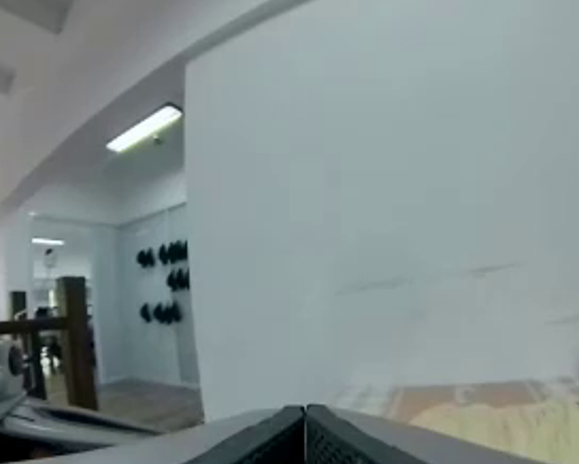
Q1. nearer the camera? pixel (135, 11) or pixel (128, 307)
A1. Pixel (135, 11) is in front.

Q2. I need the depth offset of pixel (92, 230) relative to pixel (320, 322), please. In cm, please. No need to be exact.
A2. Pixel (92, 230) sits 336 centimeters further back.

Q3. I'm trying to figure out if pixel (373, 26) or pixel (9, 213) is closer to the camera. Which?
A3. Pixel (373, 26).

Q4. I want to know how far pixel (518, 60) is from the camera. In cm, please. No need to be exact.
A4. Looks like 72 centimeters.

